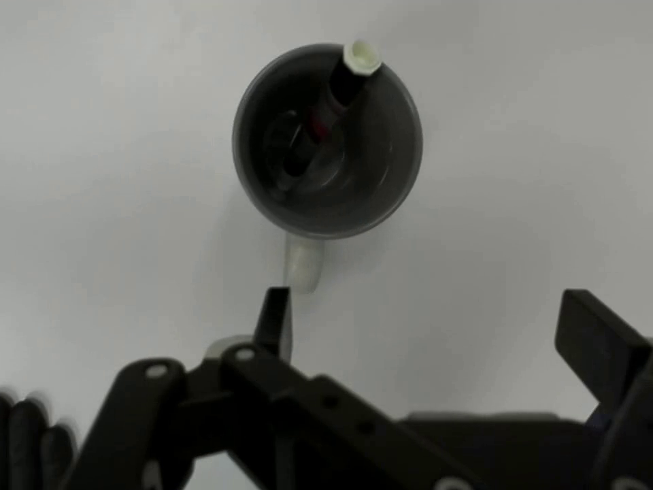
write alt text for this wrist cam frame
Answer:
Top-down view of a mug with a marker-like object standing in it on a white surface, with black gripper fingers in the foreground.
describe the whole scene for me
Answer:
The camera looks down at a plain white surface where a mug with a dark grey interior holds a dark, pen-like item with a pale end. The mug's light handle points toward the bottom of the image. Black gripper parts fill the bottom edge, and some dark rounded finger-like shapes show in the lower left corner.
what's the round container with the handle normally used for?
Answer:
Drinking hot drinks like coffee or tea
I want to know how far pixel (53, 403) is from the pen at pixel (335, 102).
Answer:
About 290 mm.
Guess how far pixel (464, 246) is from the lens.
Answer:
About 379 mm.
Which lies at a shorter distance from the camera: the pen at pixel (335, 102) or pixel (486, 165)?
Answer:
The pen at pixel (335, 102).
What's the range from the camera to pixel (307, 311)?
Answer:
About 368 mm.
